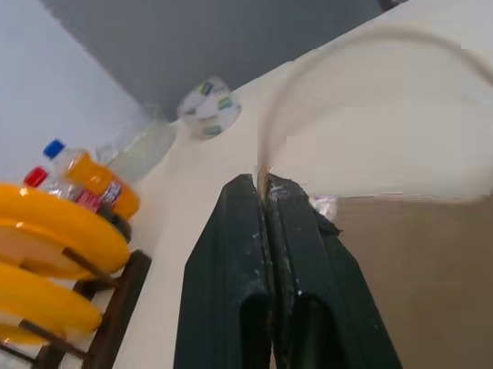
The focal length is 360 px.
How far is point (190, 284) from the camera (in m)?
0.063
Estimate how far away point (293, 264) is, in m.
0.062
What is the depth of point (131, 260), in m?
0.418
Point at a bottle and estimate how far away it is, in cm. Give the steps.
Pixel: (75, 166)
Edge pixels: (47, 147), (138, 206)
Size in pixels = √((138 - 47)² + (206 - 147)²) = 108 px
Real size ≈ 15.8 cm
Depth = focal length × real size / size in pixels = 360 × 15.8 / 108 = 52.7 cm
